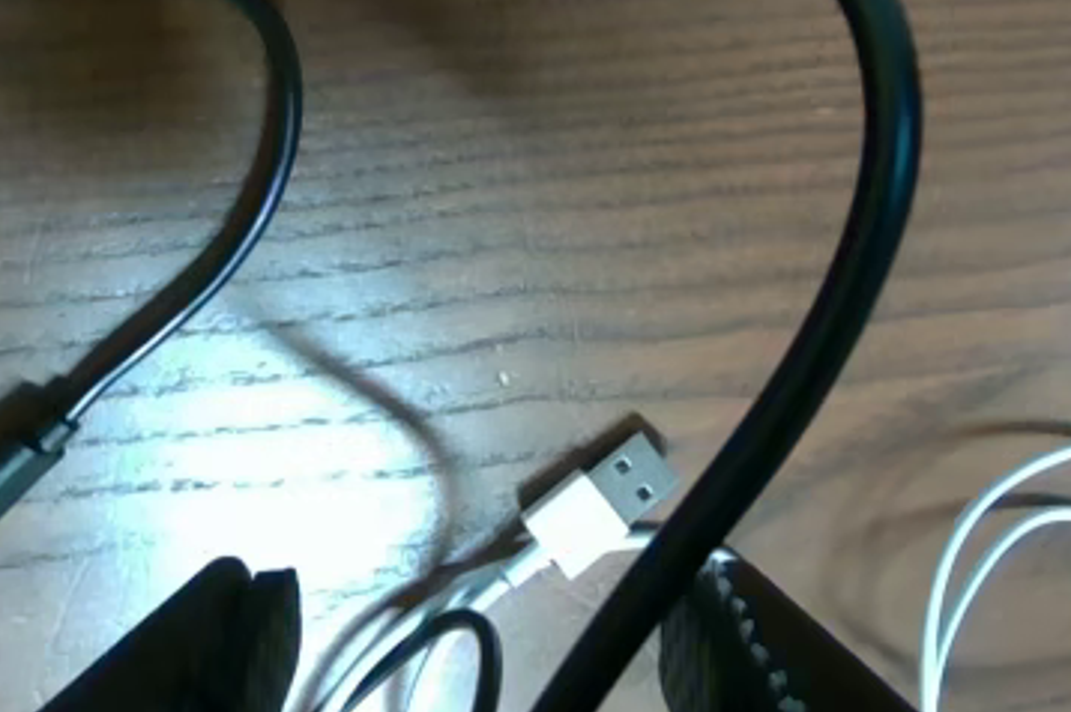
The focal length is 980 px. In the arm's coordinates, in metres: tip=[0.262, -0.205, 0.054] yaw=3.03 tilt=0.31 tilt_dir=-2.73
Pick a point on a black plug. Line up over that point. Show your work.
Black plug: pixel (7, 450)
Spot straight below the gripper: (367, 367)
Gap right in the image: about -0.055 m
Gap up in the image: about -0.007 m
Image right, in the arm's axes = (cos(yaw), sin(yaw)) = (cos(3.03), sin(3.03)) = (-0.994, 0.111)
Image up, in the arm's axes = (-sin(yaw), cos(yaw)) = (-0.111, -0.994)
Move = gap right * image right + gap up * image up = -0.055 * (-0.994, 0.111) + (-0.007) * (-0.111, -0.994) = (0.055, 0.001) m
Goal = tip + move = (0.262, -0.205) + (0.055, 0.001) = (0.317, -0.204) m
Length of the move = sqrt(0.055^2 + 0.001^2) = 0.055 m
Already lined up (within 0.02 m)? 0.055 >= 0.02, so no
